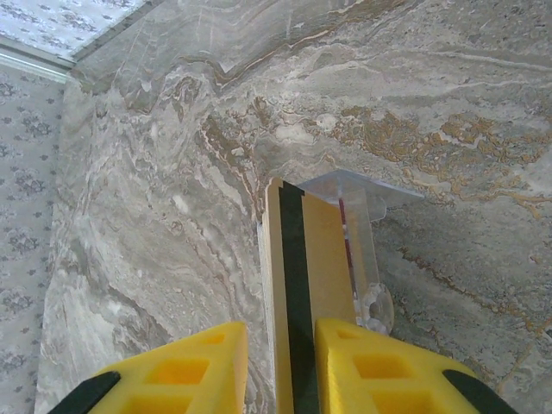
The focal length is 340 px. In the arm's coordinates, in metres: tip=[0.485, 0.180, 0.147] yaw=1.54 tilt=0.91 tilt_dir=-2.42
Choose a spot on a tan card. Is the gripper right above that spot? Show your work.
Tan card: at (302, 259)
Spot straight below the gripper: (430, 298)
Error right in the picture ≈ 0.004 m
Error up in the picture ≈ 0.021 m
Picture right, in the arm's axes = (cos(yaw), sin(yaw)) = (cos(1.54), sin(1.54)) = (0.031, 1.000)
Picture up, in the arm's axes = (-sin(yaw), cos(yaw)) = (-1.000, 0.031)
Move = error right × picture right + error up × picture up = 0.004 × (0.031, 1.000) + 0.021 × (-1.000, 0.031) = (-0.021, 0.005) m
Target = tip + move = (0.485, 0.180) + (-0.021, 0.005) = (0.464, 0.185) m
Length of the move = √((-0.021)² + 0.005²) = 0.022 m
Lined up (within 0.02 m)? 0.022 ≥ 0.02, so no
